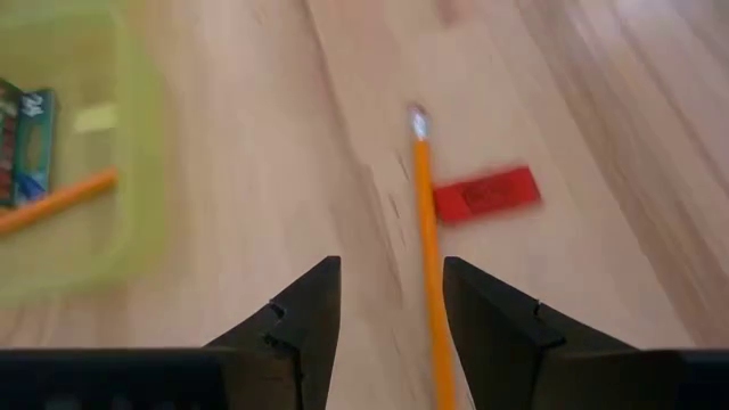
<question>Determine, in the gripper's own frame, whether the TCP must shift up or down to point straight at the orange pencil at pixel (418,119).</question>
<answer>To aim directly at the orange pencil at pixel (418,119), the end effector must shift, in its own frame, up.</answer>
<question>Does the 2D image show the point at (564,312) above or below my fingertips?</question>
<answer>The point at (564,312) appears below the fingertips in the 2D image.</answer>
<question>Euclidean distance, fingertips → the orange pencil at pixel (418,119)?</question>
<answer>Distance from the claw tips to the orange pencil at pixel (418,119) is estimated at 10.7 cm.</answer>
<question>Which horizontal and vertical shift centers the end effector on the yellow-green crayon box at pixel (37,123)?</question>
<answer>Lining up the fingers on the yellow-green crayon box at pixel (37,123) means moving them 18.4 cm left and 3.0 cm up.</answer>
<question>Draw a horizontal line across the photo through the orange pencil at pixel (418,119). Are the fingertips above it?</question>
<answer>No.</answer>
